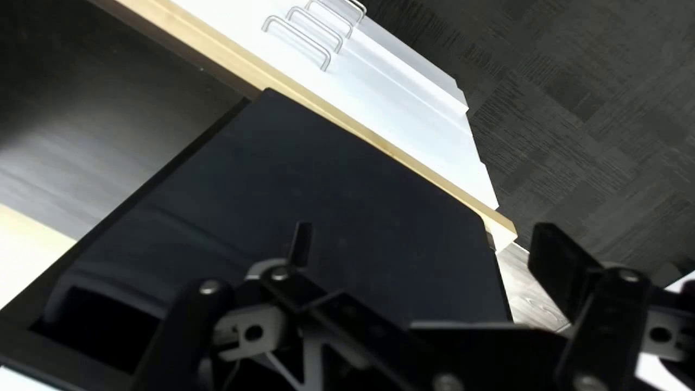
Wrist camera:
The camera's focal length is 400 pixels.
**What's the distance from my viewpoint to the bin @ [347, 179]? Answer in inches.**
15.7

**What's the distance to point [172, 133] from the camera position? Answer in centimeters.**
52.7

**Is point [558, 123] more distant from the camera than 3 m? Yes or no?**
No.

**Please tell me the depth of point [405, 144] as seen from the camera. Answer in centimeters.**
58.9

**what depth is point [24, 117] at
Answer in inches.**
21.4

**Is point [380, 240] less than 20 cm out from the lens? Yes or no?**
No.

